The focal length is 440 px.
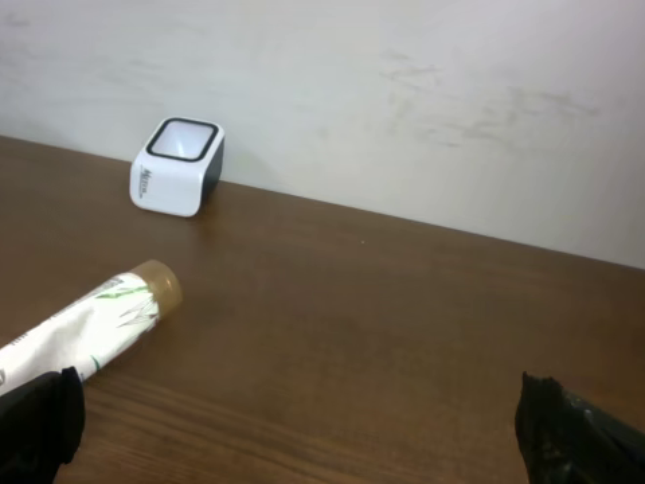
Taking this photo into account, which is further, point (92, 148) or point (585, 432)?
point (92, 148)

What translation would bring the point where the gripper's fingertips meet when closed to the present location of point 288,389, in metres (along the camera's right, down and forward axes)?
(-0.018, 0.073, 0.223)

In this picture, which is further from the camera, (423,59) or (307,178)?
(307,178)

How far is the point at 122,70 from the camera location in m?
0.588

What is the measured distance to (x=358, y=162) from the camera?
60.3 cm

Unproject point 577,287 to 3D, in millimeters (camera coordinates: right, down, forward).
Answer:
(302, 54, 541)

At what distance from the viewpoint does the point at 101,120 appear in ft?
2.051

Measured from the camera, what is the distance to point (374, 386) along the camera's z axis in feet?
1.106

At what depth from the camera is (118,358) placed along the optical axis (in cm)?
31.3

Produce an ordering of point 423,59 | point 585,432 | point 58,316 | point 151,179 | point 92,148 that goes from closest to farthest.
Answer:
1. point 585,432
2. point 58,316
3. point 151,179
4. point 423,59
5. point 92,148

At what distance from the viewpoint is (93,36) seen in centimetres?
57.2

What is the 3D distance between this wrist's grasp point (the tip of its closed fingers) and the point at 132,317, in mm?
231

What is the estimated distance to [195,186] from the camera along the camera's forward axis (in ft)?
1.640

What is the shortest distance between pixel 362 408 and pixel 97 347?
186 millimetres

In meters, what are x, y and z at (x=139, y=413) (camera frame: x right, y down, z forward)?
(-0.121, 0.113, 0.277)

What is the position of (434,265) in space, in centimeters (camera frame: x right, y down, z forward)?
(13.1, 2.8, 52.6)

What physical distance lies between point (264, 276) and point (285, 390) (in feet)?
0.486

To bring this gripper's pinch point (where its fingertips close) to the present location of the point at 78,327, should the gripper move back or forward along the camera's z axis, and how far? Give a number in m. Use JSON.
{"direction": "forward", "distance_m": 0.169}

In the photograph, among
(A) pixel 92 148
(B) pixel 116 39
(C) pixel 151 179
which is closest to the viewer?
(C) pixel 151 179

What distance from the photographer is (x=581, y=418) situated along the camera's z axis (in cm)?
7.7

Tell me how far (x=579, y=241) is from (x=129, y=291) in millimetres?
576

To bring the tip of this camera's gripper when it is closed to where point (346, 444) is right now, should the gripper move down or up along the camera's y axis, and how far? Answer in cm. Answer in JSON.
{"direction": "down", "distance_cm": 9.8}

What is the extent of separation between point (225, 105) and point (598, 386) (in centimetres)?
52.4

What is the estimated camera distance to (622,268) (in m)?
0.609

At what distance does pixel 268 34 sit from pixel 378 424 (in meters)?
0.468

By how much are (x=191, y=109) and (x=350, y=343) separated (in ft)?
1.344
